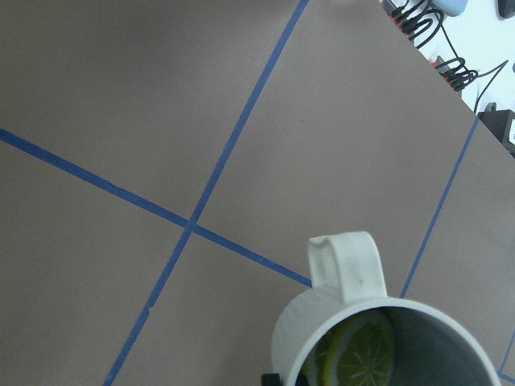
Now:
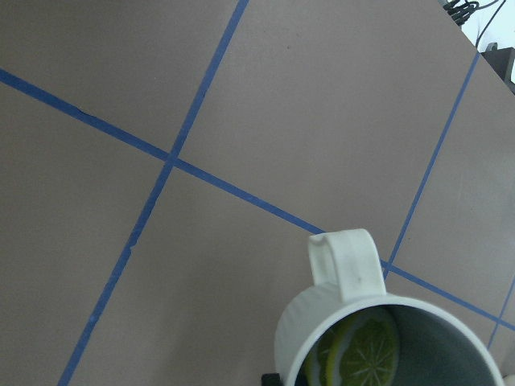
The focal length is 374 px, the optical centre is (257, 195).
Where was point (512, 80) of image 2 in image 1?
[511, 140]
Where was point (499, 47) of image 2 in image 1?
[497, 107]
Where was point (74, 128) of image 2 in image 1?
[104, 200]
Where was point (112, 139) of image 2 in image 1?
[138, 209]
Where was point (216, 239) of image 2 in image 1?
[228, 299]
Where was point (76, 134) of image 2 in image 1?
[106, 205]
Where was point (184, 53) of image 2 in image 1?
[207, 130]
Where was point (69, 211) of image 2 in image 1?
[95, 276]
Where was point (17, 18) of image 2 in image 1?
[60, 104]
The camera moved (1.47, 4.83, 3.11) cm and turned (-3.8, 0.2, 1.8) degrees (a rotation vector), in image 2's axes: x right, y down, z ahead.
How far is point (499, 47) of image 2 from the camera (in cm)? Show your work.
In image 1: (497, 107)
Lens distortion: small
Corrected for the turn = (497, 107) rotated by (3.8, -0.2, -1.8) degrees = (496, 73)
Shift in y = 73 − 47 = 26 px
Pixels from centre = 73 − 195 = -122 px
Depth = (focal length × move down − pixels from centre × move ahead) / shift = (374 × 4.83 − (-122) × 3.11) / 26 = (1806.42 − (-379.42)) / 26 = 2185.84 / 26 = 84.1 cm
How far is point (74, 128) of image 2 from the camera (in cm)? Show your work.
In image 1: (104, 200)
Lens distortion: small
Corrected for the turn = (104, 200) rotated by (3.8, -0.2, -1.8) degrees = (102, 180)
Shift in y = 180 − 128 = 52 px
Pixels from centre = 180 − 195 = -15 px
Depth = (focal length × move down − pixels from centre × move ahead) / shift = (374 × 4.83 − (-15) × 3.11) / 52 = (1806.42 − (-46.65)) / 52 = 1853.07 / 52 = 35.6 cm
